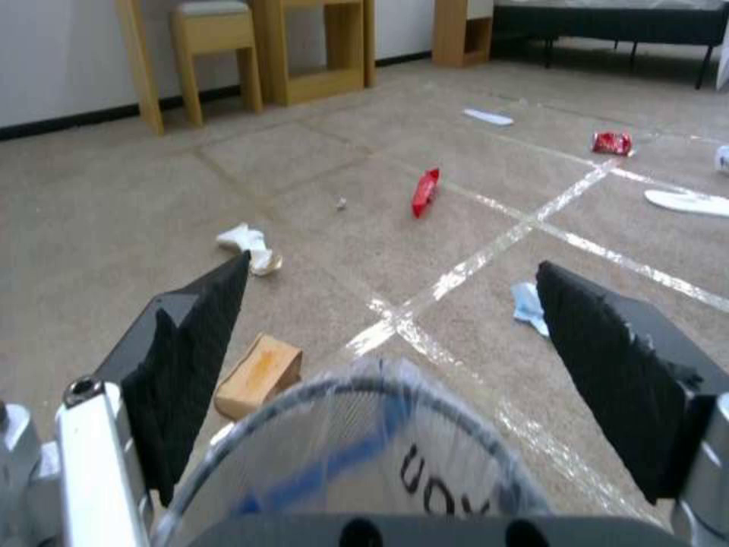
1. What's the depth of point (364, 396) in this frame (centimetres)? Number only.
28
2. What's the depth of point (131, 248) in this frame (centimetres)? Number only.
102
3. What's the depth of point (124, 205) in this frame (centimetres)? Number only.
122
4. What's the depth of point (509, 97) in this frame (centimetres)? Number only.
222
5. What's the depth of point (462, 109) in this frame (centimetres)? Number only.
204
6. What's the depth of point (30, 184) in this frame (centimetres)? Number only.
138
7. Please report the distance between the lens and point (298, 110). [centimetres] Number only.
208
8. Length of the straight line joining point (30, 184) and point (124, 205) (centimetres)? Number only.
49
